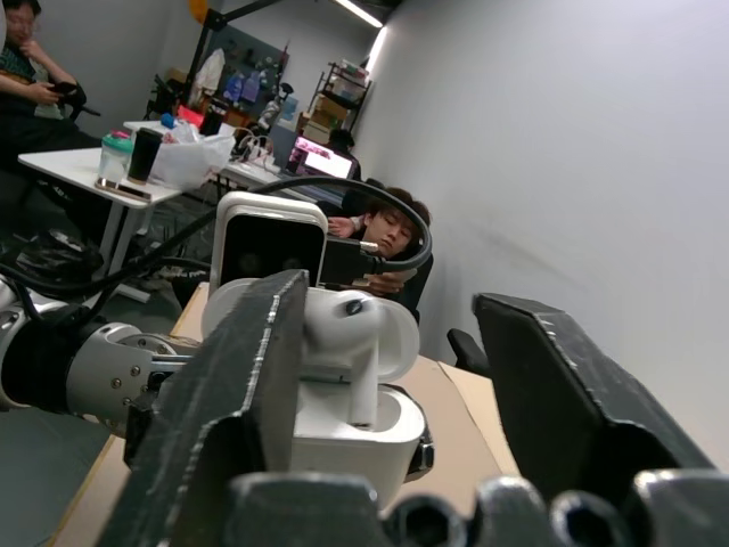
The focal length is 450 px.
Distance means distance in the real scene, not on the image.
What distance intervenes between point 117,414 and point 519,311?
0.794ft

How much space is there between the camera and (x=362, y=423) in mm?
136

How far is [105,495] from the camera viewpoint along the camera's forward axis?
0.963ft

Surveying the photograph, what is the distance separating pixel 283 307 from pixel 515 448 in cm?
5.0

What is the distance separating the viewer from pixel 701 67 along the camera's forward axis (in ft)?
3.069

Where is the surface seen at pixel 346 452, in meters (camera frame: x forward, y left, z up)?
(0.129, 0.004, -0.052)

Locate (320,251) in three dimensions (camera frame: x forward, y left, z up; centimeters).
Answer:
(19.3, 1.7, 0.9)

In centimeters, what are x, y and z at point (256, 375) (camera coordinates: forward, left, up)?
(6.3, 1.4, -1.5)

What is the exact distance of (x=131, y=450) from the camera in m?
0.224

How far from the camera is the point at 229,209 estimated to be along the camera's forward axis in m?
0.190

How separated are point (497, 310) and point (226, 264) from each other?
0.135 metres

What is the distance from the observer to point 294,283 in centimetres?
9.1

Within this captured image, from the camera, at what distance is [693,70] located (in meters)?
0.955

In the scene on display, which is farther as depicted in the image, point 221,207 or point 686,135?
point 686,135

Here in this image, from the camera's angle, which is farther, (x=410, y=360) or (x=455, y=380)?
(x=455, y=380)

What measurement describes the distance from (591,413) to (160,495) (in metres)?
0.058

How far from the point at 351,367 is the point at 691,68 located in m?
1.176

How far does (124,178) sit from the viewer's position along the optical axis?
1.572m

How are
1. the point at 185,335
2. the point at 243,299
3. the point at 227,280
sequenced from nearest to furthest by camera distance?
the point at 243,299
the point at 227,280
the point at 185,335

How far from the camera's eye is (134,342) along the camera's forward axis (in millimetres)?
258

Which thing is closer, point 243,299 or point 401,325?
point 243,299

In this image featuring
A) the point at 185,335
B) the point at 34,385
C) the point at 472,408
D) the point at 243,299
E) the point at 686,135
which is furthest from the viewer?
the point at 686,135
